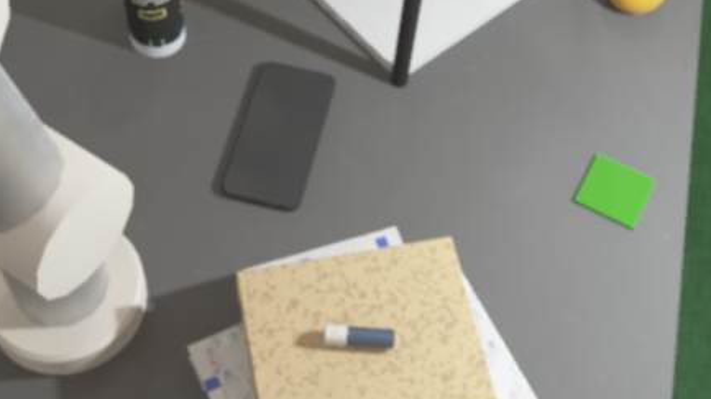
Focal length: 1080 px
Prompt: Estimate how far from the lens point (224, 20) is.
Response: about 41.1 inches

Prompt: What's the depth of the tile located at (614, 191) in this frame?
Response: about 38.3 inches

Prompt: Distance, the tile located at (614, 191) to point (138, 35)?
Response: about 18.0 inches

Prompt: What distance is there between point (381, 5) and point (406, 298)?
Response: about 14.0 inches

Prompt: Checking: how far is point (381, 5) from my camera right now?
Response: about 41.3 inches

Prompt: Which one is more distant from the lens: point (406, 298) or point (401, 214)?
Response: point (401, 214)

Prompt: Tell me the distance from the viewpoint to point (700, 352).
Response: about 64.1 inches

